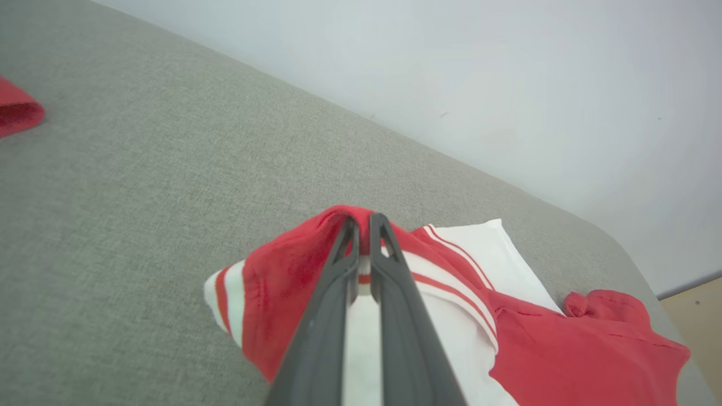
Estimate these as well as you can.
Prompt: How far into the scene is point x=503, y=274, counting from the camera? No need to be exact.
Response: 28 centimetres

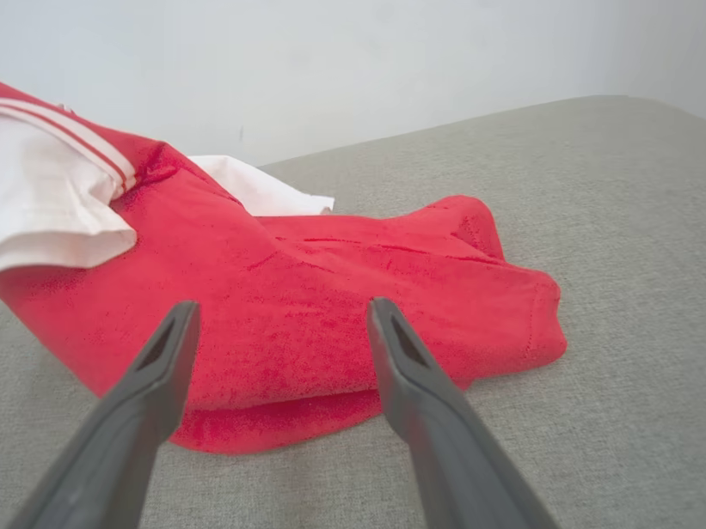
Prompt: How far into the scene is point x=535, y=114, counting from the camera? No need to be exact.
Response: 47 centimetres

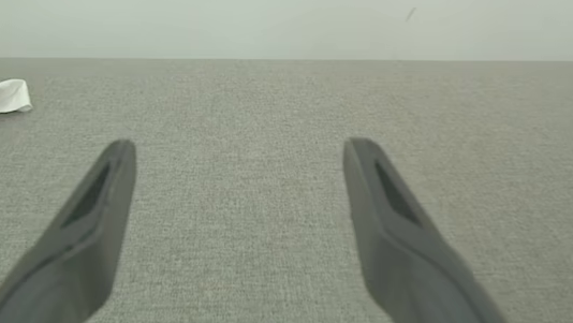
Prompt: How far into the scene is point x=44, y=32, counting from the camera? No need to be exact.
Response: 62 centimetres

